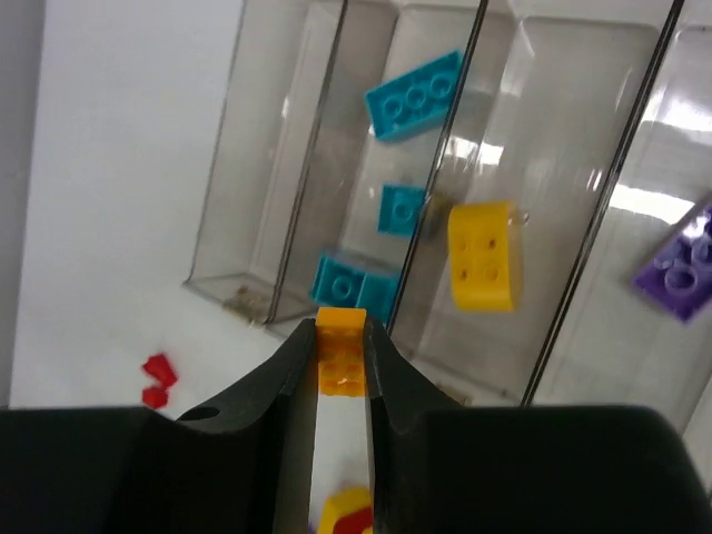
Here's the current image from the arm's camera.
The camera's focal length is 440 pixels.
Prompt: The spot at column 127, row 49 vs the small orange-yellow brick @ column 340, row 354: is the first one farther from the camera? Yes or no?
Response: yes

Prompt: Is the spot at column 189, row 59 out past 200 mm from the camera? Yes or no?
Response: yes

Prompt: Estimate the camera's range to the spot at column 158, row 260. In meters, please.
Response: approximately 0.43 m

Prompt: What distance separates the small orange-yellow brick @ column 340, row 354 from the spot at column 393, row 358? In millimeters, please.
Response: approximately 43 mm

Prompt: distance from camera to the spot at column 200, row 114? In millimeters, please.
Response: approximately 384 mm

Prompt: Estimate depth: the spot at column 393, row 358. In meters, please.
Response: approximately 0.11 m

